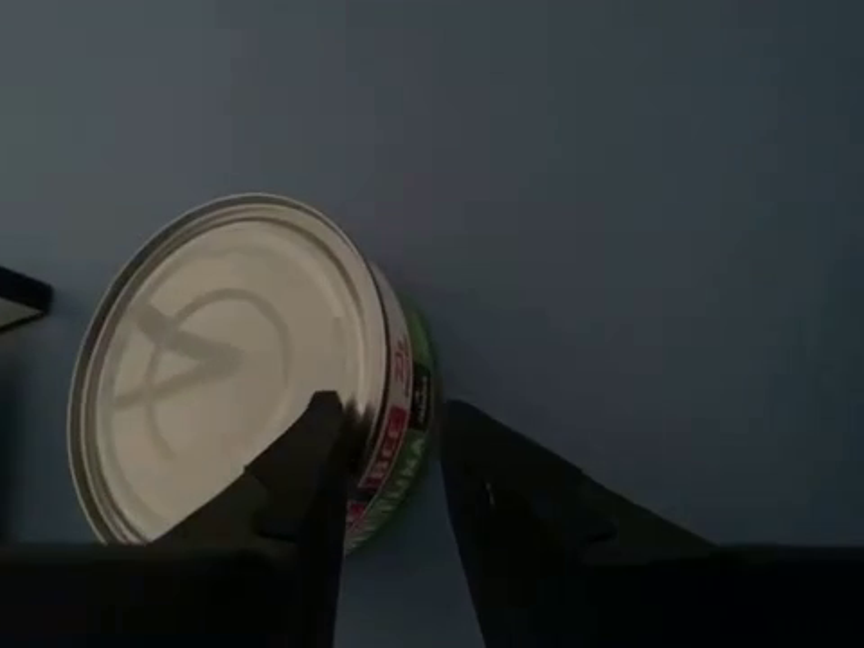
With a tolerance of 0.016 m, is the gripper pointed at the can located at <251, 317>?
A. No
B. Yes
A

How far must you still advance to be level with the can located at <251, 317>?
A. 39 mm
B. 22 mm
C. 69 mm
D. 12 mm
B

